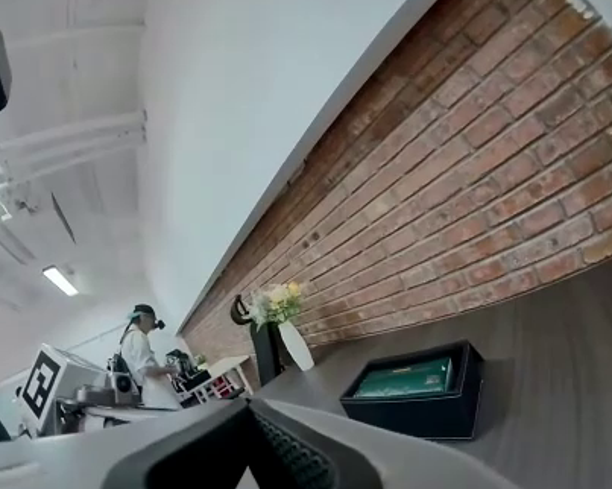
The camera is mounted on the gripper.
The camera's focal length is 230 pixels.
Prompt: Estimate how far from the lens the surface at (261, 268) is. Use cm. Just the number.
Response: 125.7

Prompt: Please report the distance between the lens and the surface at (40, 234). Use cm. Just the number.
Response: 152.9

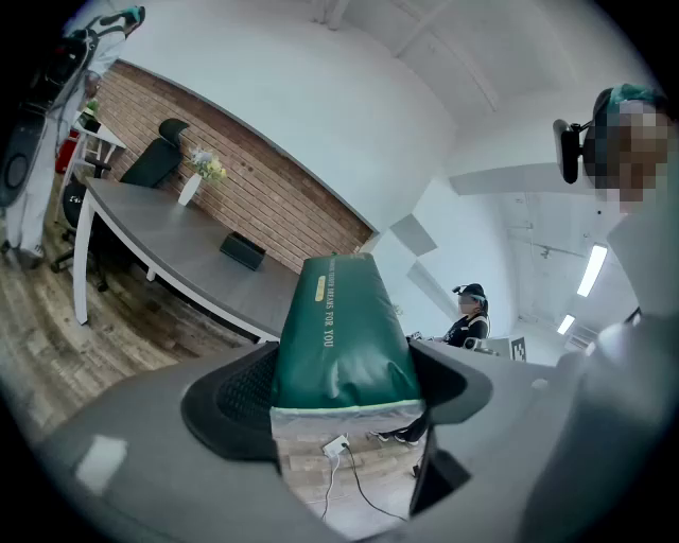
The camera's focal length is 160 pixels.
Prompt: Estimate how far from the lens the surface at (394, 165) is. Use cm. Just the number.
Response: 113.6

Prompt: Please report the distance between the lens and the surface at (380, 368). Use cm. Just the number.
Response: 7.4

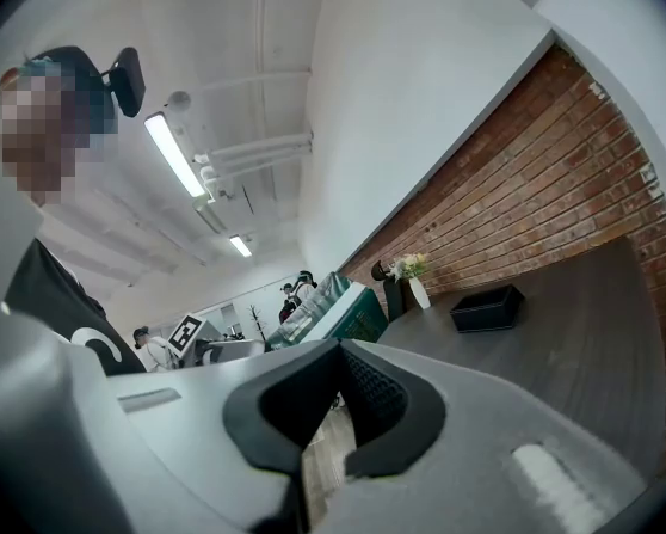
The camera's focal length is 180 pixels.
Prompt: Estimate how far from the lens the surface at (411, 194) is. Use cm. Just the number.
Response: 98.4

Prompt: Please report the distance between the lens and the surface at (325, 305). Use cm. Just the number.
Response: 18.7

